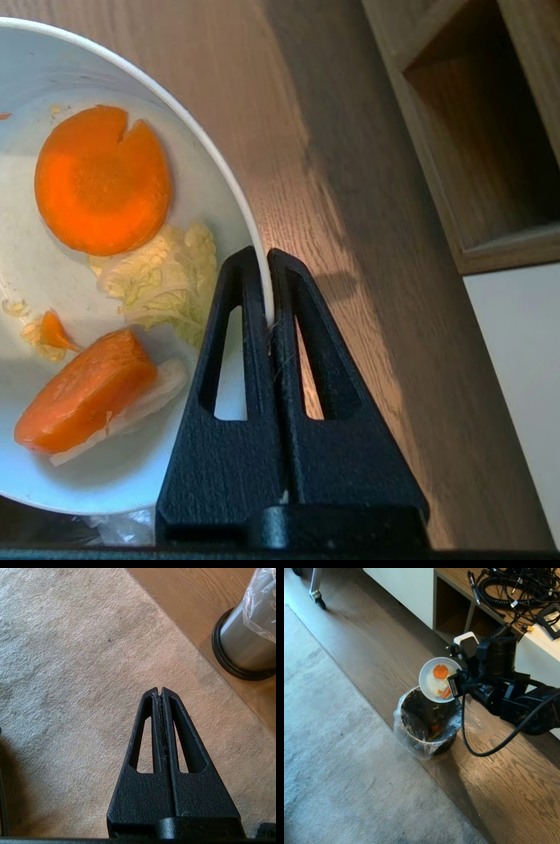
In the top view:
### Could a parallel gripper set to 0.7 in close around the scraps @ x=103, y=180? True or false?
False.

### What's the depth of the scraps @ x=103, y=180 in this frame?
Roughly 13.8 cm.

